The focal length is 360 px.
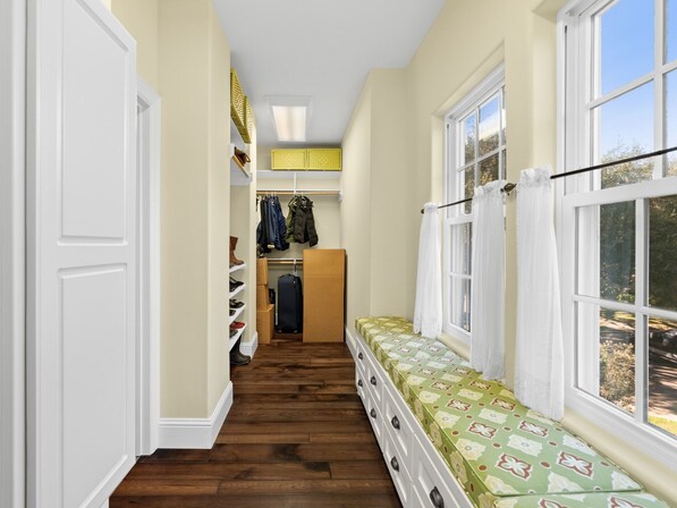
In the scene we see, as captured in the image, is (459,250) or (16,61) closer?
(16,61)

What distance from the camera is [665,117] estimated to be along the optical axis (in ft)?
3.21

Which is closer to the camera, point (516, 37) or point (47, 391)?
point (47, 391)

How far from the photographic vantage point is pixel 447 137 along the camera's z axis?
2.40m

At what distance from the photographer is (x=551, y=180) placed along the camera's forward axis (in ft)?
4.16

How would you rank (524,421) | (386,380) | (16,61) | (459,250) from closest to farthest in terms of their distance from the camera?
(16,61) < (524,421) < (386,380) < (459,250)

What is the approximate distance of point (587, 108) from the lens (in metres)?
1.24

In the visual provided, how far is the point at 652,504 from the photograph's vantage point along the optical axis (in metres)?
0.85

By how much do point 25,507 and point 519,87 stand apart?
6.21 feet

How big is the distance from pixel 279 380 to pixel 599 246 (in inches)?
102

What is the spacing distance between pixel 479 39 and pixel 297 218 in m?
3.48

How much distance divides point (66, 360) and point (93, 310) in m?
0.14

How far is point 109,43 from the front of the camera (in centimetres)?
95

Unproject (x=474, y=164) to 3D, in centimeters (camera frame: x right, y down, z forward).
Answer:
(78, -51, 209)

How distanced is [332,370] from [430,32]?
2.81m

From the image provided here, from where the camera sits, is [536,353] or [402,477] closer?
[536,353]

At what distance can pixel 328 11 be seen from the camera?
2192 millimetres

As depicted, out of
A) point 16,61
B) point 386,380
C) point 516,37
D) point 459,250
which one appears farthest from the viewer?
point 459,250

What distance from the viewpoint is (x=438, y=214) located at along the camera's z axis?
2.37 m

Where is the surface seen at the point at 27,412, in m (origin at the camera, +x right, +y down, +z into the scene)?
(-0.62, 0.32, 0.71)

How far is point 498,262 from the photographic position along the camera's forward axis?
1.57m

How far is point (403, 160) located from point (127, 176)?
230cm

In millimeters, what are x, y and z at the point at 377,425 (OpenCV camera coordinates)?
(219, 985, 2078)
